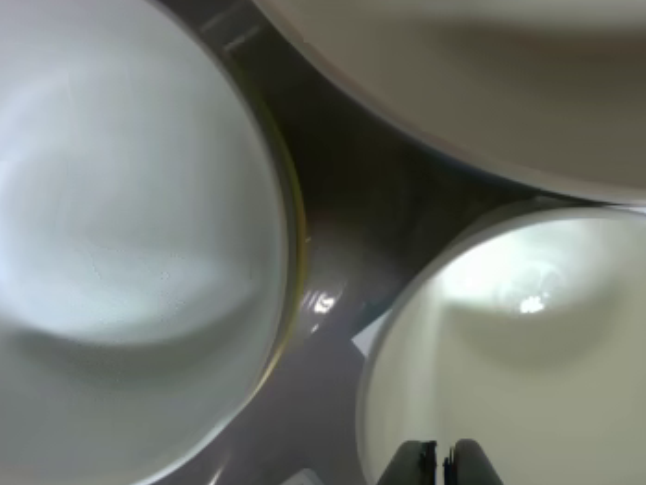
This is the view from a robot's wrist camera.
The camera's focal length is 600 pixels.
Question: What depth does the camera see pixel (52,334) at? Use a full sentence.
Answer: As far as I can tell, pixel (52,334) is 0.192 metres from the camera.

Question: So how far away from us is pixel (86,263) in this picture? Use a full sentence.
Answer: The distance from the camera to pixel (86,263) is 0.191 metres.

Question: What distance separates pixel (241,267) from the camera? Use a full sentence.
Answer: Relative to the camera, pixel (241,267) sits at a depth of 0.181 metres.

Question: What depth would a depth sensor at the camera report for pixel (30,474)? Use a full sentence.
Answer: Seen from the camera, pixel (30,474) lies at a depth of 0.162 metres.

Question: Estimate the camera's range to pixel (74,332). Use a full sentence.
Answer: The photo places pixel (74,332) at a depth of 0.192 metres.

Question: What's the range from the camera to pixel (143,469)? Use a full sentence.
Answer: The depth of pixel (143,469) is 0.158 metres.

